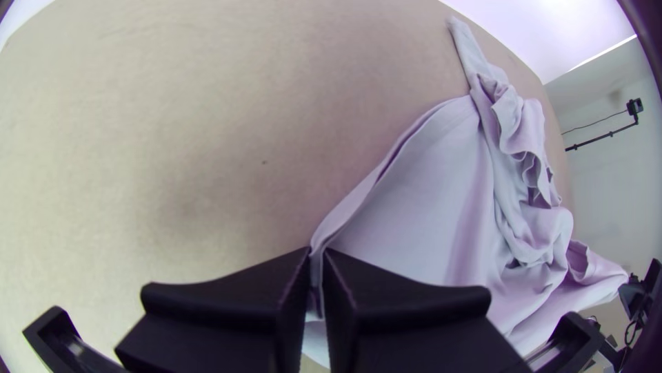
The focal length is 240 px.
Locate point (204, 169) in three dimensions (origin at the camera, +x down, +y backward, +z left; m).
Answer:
(-0.010, -0.109, 0.055)

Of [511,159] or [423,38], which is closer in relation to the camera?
[511,159]

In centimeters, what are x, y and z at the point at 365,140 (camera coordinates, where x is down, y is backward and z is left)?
(-3.0, -14.1, -3.0)

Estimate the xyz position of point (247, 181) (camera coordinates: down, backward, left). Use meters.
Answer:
(-0.004, -0.115, 0.034)

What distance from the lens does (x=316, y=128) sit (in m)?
0.132

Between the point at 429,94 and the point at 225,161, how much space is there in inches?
6.50

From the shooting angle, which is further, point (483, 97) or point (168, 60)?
point (483, 97)

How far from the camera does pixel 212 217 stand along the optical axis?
10.6 cm

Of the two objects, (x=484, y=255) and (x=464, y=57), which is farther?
(x=464, y=57)

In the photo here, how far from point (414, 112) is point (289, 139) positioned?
0.099 meters

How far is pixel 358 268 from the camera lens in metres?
0.072

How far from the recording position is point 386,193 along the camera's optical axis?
13.9 centimetres

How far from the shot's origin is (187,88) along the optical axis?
0.364ft

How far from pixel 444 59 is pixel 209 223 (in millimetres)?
255

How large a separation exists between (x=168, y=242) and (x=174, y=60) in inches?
4.14

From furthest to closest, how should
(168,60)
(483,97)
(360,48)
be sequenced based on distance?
(483,97)
(360,48)
(168,60)

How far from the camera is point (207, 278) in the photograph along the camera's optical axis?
0.331 feet

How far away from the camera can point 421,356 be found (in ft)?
0.103

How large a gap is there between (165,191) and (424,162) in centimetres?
15.8

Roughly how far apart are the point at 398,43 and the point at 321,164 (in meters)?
0.142

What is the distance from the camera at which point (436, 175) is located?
0.154 metres

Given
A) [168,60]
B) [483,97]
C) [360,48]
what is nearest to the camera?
[168,60]

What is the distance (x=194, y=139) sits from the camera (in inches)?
4.28
